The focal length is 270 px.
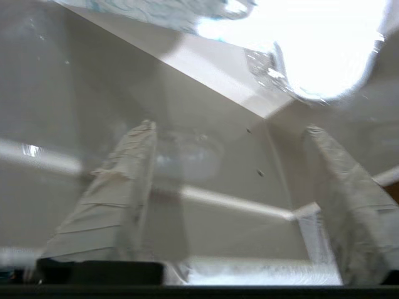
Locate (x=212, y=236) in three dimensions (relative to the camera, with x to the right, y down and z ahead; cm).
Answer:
(1.2, 7.7, 23.4)

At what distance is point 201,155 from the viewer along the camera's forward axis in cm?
27.0

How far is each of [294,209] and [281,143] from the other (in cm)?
9.4

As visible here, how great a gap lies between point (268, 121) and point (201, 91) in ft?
0.418

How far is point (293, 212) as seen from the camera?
33.3 centimetres

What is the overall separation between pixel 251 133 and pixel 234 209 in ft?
0.409

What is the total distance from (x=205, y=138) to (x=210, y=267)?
12.8 centimetres

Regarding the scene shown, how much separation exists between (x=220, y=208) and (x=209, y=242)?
1.44 inches

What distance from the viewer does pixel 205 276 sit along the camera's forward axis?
21.2cm

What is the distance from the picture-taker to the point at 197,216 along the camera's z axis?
0.233 metres

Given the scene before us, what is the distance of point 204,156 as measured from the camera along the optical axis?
0.272 metres

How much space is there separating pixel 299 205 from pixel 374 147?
0.111 m

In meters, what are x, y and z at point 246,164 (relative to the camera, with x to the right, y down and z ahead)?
(0.056, 0.017, 0.315)

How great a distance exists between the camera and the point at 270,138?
1.248 ft

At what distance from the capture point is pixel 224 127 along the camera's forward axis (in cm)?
31.9

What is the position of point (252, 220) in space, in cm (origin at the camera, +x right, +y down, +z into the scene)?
(5.6, 7.5, 27.9)

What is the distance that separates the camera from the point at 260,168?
33.1 cm

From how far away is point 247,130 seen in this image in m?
0.350
